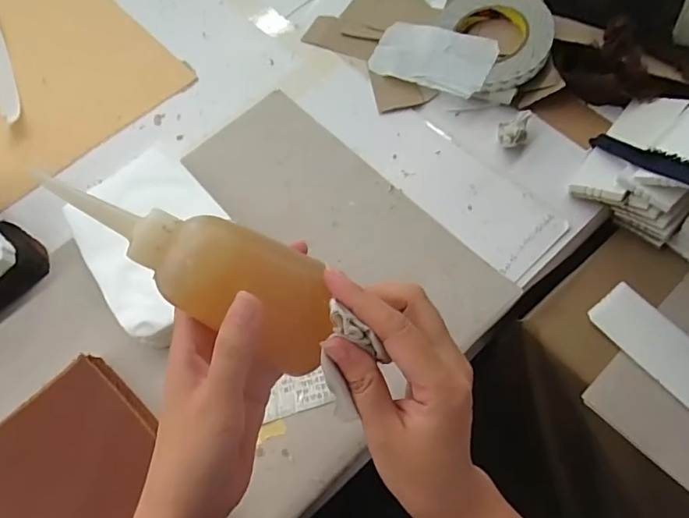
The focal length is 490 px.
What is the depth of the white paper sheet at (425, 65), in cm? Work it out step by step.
Endpoints: (378, 41), (490, 71)
Actual size ≈ 13.2 cm
Apparent size = √((490 − 378)² + (71 − 41)²) = 116 px
Depth = focal length × actual size / apparent size = 490 × 13.2 / 116 = 55.8 cm
